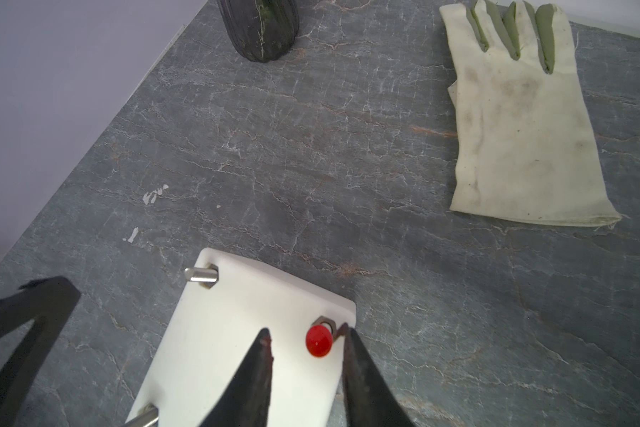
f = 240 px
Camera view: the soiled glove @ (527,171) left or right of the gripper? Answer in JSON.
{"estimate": "right"}
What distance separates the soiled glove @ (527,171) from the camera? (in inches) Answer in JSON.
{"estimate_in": 9}
